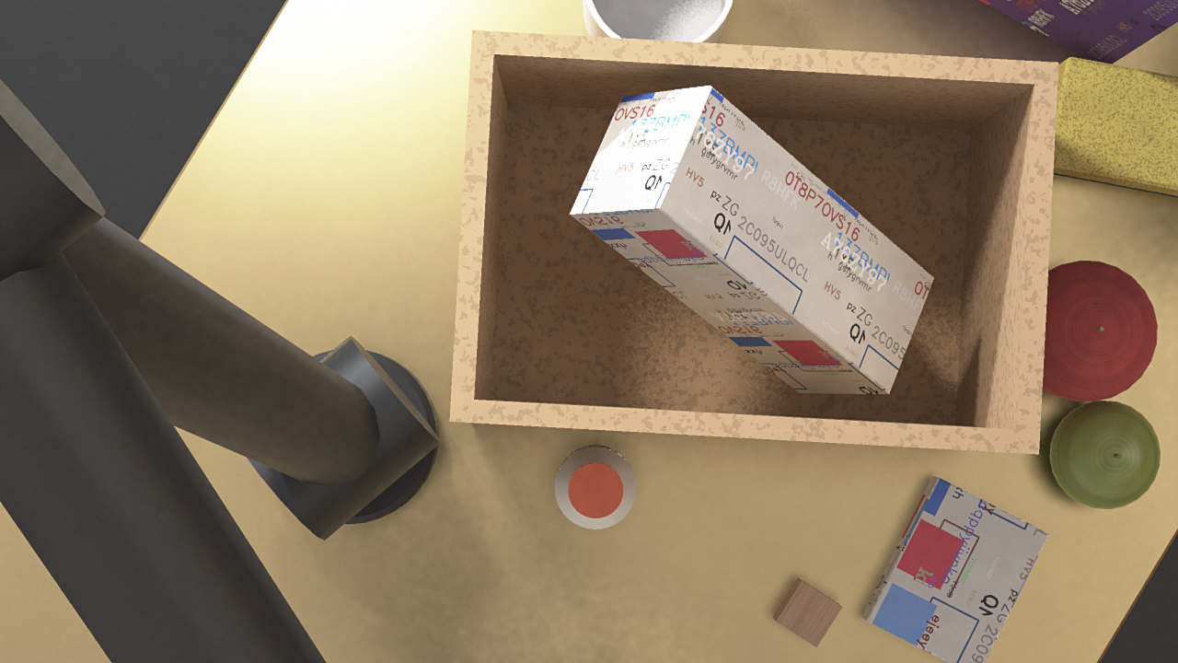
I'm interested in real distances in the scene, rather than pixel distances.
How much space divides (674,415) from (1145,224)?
38.0cm

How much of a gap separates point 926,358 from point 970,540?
0.111 metres

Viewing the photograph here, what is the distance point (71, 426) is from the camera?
2.589 feet

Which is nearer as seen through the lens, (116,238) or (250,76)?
(116,238)

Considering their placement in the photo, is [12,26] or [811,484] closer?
[811,484]

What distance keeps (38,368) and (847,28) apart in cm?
83.0

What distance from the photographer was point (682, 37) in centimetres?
151.6

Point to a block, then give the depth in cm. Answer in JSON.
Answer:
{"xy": [807, 612], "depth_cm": 148.3}

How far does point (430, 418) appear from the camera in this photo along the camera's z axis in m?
1.481

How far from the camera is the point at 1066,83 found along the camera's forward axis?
148.1 centimetres

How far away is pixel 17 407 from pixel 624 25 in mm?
787

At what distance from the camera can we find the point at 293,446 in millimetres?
1228

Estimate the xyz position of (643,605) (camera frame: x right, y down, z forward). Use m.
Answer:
(0.032, 0.162, 1.511)

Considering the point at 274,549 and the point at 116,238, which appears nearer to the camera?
the point at 116,238

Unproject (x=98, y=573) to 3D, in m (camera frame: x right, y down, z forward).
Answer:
(-0.156, 0.077, 0.810)

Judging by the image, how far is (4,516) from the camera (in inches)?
59.54

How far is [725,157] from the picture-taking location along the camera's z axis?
4.231 ft

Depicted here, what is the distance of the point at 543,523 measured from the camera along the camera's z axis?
1512mm
